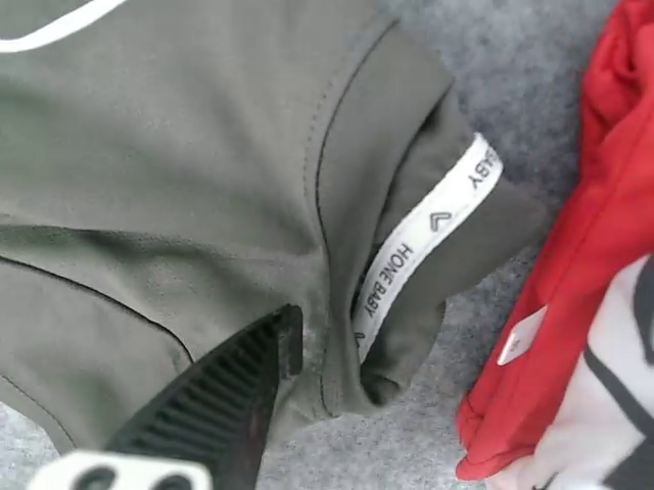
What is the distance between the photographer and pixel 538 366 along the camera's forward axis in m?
0.134

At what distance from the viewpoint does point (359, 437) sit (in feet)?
0.618

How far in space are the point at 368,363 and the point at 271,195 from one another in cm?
6.0

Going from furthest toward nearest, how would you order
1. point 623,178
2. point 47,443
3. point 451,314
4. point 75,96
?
point 47,443 > point 451,314 > point 75,96 > point 623,178

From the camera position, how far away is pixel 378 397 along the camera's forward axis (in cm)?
14.2

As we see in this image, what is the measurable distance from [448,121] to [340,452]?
0.470 feet

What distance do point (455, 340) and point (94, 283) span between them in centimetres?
12.4

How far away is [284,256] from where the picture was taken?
139 millimetres

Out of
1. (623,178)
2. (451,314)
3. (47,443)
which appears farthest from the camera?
(47,443)

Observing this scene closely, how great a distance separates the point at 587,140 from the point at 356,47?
0.066 meters

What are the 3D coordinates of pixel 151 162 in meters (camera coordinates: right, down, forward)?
(-0.052, -0.023, 0.130)

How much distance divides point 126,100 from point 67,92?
0.61 inches

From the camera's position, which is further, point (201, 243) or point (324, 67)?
point (201, 243)

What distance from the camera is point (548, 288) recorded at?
12.6cm

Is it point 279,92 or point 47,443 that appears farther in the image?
point 47,443

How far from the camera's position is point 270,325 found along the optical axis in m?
0.119

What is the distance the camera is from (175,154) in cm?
12.8

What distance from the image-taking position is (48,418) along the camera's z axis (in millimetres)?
171

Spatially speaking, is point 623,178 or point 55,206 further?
point 55,206

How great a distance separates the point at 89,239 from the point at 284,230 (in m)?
0.061

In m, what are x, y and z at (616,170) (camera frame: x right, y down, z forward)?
(0.063, -0.017, 0.104)

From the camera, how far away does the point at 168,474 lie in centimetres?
7.2

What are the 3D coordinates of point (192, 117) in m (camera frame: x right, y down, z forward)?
(-0.039, -0.034, 0.124)
